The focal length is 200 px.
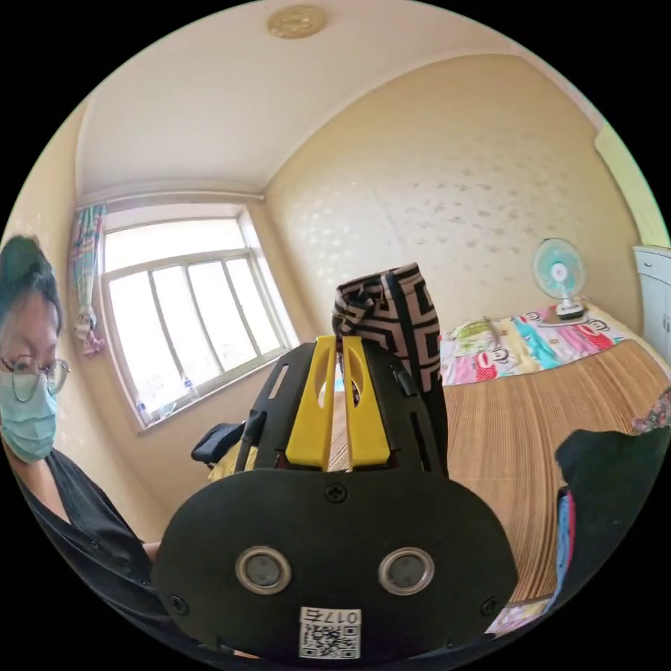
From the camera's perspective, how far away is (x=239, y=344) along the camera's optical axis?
2004mm

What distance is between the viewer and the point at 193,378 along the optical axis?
5.133 ft

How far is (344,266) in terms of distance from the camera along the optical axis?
200.1 centimetres

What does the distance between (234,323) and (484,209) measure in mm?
2627

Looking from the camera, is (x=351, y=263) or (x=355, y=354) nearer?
(x=355, y=354)

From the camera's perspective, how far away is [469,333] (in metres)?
1.235

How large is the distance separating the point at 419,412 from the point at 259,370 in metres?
2.077

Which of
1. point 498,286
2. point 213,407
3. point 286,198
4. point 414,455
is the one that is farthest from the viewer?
point 286,198

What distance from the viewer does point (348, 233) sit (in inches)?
72.51

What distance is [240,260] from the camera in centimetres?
225.8

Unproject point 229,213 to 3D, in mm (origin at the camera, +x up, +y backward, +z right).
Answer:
(1810, -2183, -1495)

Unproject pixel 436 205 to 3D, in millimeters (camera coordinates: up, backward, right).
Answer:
(1141, -1275, 842)

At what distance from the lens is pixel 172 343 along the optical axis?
4.831 feet

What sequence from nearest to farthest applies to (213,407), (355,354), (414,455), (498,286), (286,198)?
(414,455) < (355,354) < (498,286) < (213,407) < (286,198)

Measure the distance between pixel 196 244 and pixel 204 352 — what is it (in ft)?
4.460

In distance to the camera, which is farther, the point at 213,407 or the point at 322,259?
the point at 322,259

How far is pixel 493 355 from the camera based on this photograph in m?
0.926

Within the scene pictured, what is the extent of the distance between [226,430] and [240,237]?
99.13 inches

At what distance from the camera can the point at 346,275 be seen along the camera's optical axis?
2.023 m

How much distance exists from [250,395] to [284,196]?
250.4 centimetres

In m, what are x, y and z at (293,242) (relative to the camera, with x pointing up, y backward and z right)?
(1.269, -2.298, -0.534)

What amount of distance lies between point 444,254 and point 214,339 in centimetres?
230.7

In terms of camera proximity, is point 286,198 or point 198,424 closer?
point 198,424
